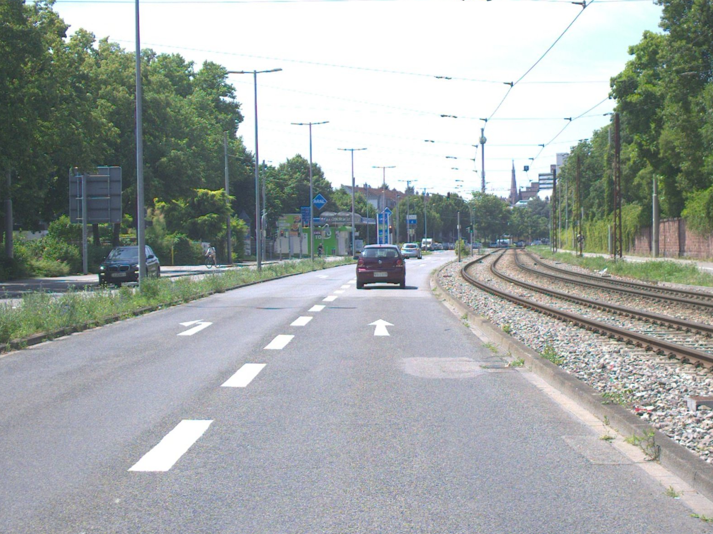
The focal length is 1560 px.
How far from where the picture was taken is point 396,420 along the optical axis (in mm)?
13446

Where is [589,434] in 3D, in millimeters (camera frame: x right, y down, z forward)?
(1849, 1319, 12314)

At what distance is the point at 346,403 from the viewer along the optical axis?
15.0m

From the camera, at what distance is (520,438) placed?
472 inches

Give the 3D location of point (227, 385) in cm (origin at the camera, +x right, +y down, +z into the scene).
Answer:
(-135, 124, 1634)

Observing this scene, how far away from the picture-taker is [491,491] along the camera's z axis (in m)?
9.64

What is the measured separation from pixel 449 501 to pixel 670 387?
20.2 feet

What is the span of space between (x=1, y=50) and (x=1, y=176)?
5138 mm

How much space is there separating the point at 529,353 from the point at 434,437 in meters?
7.95

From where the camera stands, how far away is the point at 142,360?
2029 cm

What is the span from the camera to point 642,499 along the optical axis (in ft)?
29.9

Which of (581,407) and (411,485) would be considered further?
(581,407)

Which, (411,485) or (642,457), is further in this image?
(642,457)

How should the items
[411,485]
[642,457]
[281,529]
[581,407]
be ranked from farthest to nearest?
[581,407] → [642,457] → [411,485] → [281,529]

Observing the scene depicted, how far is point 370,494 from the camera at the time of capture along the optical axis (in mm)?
9375

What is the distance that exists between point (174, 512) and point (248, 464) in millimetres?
1957

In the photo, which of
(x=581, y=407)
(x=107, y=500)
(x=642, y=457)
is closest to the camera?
(x=107, y=500)

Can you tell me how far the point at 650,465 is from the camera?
34.6ft

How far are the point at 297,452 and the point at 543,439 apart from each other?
1.94m

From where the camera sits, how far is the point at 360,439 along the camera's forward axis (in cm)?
1210

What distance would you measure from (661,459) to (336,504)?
271 centimetres

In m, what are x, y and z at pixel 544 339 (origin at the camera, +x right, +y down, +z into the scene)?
(2.73, 1.05, 22.57)

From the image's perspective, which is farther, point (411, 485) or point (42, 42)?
point (42, 42)
